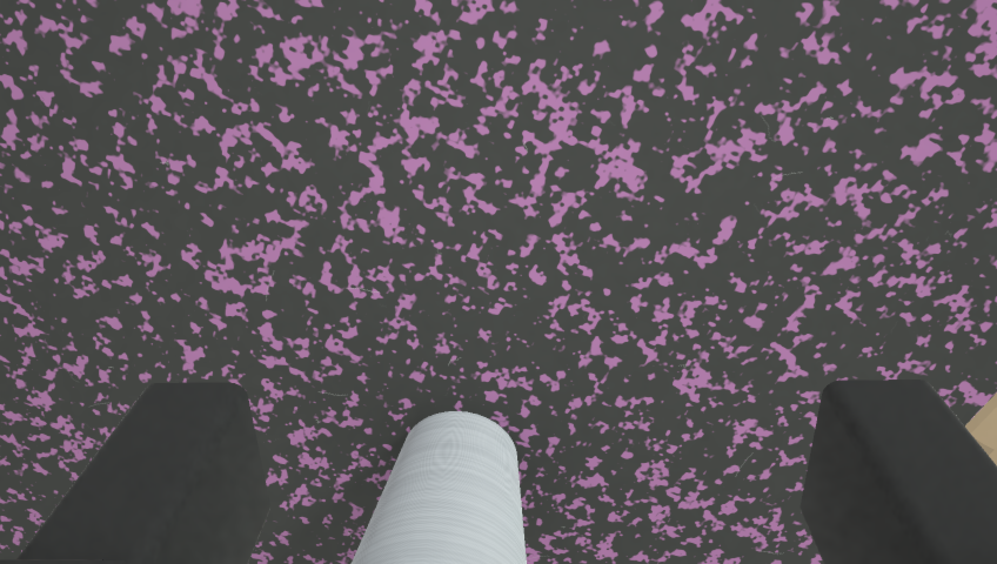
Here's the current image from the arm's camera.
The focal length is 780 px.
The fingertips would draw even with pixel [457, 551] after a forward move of 8.6 cm.
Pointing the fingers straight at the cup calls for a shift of 2.4 cm left and 11.0 cm down.
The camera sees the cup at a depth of 25.4 cm.
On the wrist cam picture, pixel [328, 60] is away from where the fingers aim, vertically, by 2.0 cm up.
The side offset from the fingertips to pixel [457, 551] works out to 1.9 cm left.
